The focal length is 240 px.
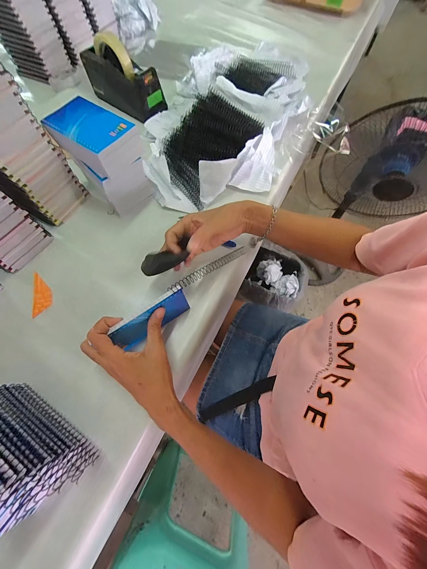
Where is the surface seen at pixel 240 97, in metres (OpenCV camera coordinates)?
(0.061, -0.429, 0.540)

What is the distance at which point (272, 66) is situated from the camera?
627 millimetres

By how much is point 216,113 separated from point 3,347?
58.1cm

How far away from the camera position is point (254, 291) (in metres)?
0.908

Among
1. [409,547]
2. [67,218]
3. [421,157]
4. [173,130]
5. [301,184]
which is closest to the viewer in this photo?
[409,547]

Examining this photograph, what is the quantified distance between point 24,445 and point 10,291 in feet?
0.864

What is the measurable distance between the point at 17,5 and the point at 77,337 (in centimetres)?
72.2

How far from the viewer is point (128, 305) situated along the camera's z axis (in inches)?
15.29

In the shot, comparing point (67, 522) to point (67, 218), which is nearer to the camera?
point (67, 522)

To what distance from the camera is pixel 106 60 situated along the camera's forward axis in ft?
1.669

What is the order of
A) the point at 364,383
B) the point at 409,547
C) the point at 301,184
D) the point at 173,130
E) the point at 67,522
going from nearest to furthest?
the point at 409,547 < the point at 364,383 < the point at 67,522 < the point at 173,130 < the point at 301,184

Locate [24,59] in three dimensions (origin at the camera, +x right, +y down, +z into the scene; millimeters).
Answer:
(-470, -559, 586)

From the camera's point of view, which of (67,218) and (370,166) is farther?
(370,166)

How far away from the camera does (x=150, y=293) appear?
0.396 meters

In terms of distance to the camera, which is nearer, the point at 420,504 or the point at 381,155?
the point at 420,504

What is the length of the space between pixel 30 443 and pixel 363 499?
1.016ft

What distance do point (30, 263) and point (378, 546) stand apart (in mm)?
544

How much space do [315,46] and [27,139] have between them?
0.807 metres

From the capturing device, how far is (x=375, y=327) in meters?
0.227

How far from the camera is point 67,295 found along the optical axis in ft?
1.305

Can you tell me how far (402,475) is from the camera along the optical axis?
0.498 ft

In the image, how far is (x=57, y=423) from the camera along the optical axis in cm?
30.7

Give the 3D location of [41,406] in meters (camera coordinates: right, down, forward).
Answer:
(-0.229, 0.163, 0.315)
